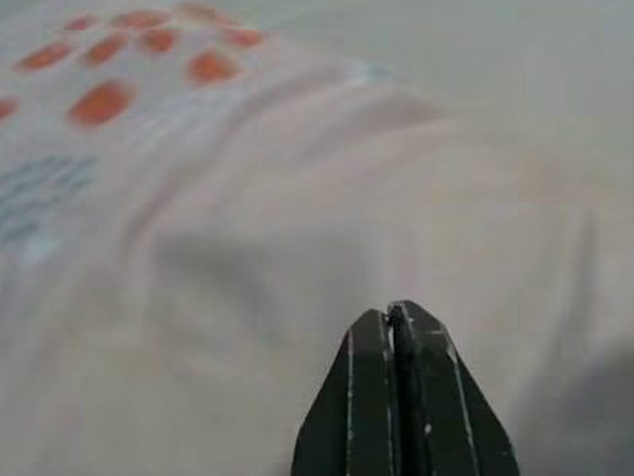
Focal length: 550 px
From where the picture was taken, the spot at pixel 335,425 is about 0.075m away.
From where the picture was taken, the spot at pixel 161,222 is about 0.208m away.
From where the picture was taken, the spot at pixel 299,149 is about 0.224m away.
